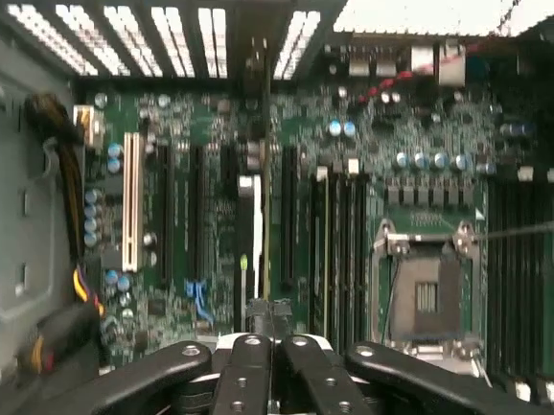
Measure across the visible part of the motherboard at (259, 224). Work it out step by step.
Actual size ≈ 28.1 cm
Opposite edges: (86, 222), (501, 229)
Size in pixels = √((501 - 86)² + (229 - 222)²) = 415 px
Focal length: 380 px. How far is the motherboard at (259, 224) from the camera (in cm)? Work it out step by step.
Distance from the camera = focal length · actual size / size in pixels = 380 · 28.1 / 415 = 25.7 cm
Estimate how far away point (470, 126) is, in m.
0.26
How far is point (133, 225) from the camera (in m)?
0.24
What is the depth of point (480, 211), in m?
0.26
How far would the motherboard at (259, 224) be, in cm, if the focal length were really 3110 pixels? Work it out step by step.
Distance from the camera = focal length · actual size / size in pixels = 3110 · 28.1 / 415 = 210.6 cm
